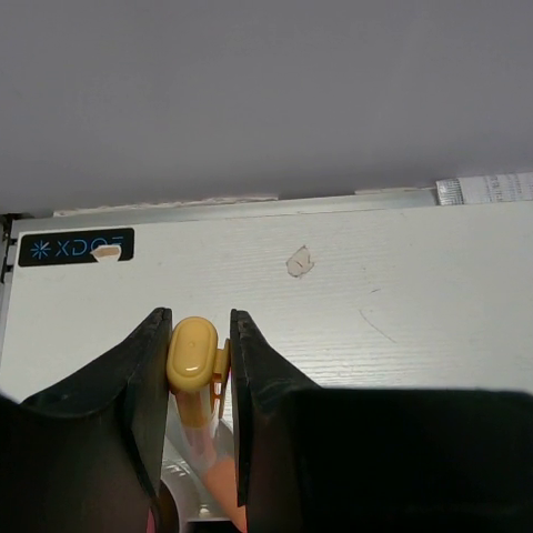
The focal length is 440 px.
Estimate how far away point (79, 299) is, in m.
0.397
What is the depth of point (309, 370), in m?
0.361
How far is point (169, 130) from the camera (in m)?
0.354
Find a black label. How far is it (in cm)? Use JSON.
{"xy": [73, 247], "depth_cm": 41.8}
